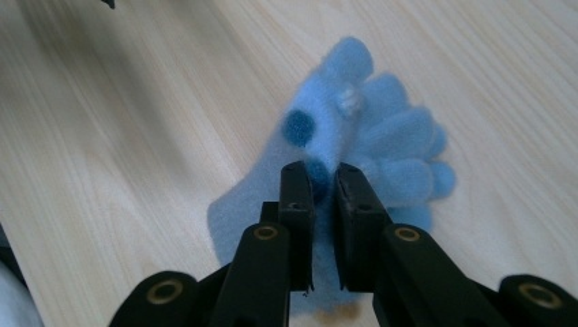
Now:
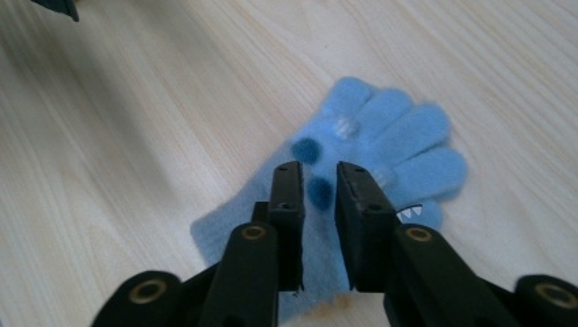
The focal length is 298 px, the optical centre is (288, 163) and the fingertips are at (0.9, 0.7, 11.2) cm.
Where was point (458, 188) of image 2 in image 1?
[450, 188]
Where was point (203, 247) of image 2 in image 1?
[215, 228]
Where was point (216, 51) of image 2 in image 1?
[235, 46]
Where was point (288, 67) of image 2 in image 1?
[302, 66]
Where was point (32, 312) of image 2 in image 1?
[56, 277]
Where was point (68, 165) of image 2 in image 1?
[91, 145]
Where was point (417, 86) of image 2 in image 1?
[420, 92]
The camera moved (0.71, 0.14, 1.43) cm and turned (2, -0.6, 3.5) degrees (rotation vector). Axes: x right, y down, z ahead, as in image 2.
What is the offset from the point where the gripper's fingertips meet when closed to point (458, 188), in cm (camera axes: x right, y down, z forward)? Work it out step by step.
In image 1: (450, 188)
Lens distortion: small
Without the rotation = (450, 188) rotated by (-2, 0.6, -3.5) degrees = (456, 189)
Disparity in x = 456 − 458 = -2 px, too small to triangulate
Estimated depth ≈ 14.6 cm
Right of the camera = (x − centre x) × depth ÷ focal length = (458 − 288) × 14.6 ÷ 298 = 8.3 cm
Down from the camera = (y − centre y) × depth ÷ focal length = (188 − 163) × 14.6 ÷ 298 = 1.2 cm
Offset = (right, down, depth) − fingertips = (8.3, 1.2, 14.6) − (0.9, 0.7, 11.2) = (7.4, 0.5, 3.4) cm
Between the fingers? no
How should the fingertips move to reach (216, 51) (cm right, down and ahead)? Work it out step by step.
In image 1: (235, 46)
Lens distortion: small
Without the rotation = (235, 46) rotated by (-2, 0.6, -3.5) degrees = (232, 61)
Disparity in x = 232 − 216 = 16 px
Pixels from centre = 232 − 288 = -56 px
Depth = (focal length × move right − pixels from centre × move ahead) ÷ disparity = (298 × 0.71 − (-56) × 1.43) ÷ 16 = (211.58 − (-80.08)) ÷ 16 = 291.66 ÷ 16 = 18.2 cm
Right of the camera = (x − centre x) × depth ÷ focal length = (216 − 288) × 18.2 ÷ 298 = -4.4 cm
Down from the camera = (y − centre y) × depth ÷ focal length = (51 − 163) × 18.2 ÷ 298 = -6.8 cm
Offset = (right, down, depth) − fingertips = (-4.4, -6.8, 18.2) − (0.9, 0.7, 11.2) = (-5.3, -7.5, 7.0) cm
Between the fingers? no
